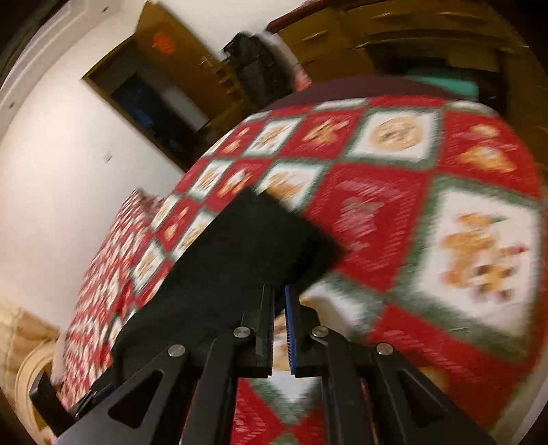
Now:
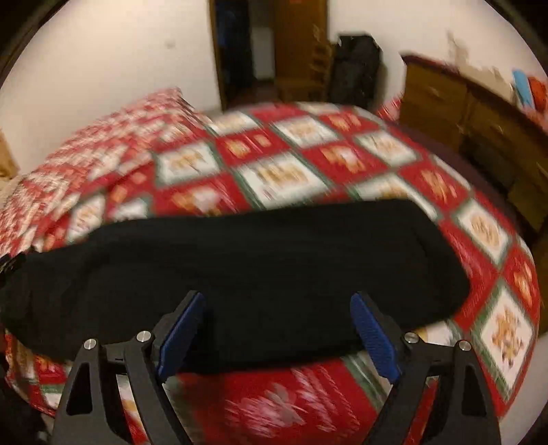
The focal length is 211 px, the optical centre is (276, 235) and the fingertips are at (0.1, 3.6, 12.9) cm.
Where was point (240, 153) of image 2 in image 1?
[171, 234]
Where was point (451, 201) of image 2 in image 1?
[342, 137]
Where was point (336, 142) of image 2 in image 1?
[229, 170]
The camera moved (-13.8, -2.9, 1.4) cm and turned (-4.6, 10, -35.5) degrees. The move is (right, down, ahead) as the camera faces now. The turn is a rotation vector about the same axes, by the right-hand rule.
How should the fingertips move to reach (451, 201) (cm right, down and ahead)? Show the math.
Same point in image 1: (342, 137)
Lens distortion: too large to triangulate
Estimated depth ≈ 20.7 cm
Right of the camera ≈ 23.4 cm
Down from the camera ≈ -4.6 cm
Offset = (right, down, depth) - fingertips = (23.4, -4.6, 20.7) - (0.1, 3.6, 12.9) = (23.3, -8.2, 7.8) cm
Between the fingers? no
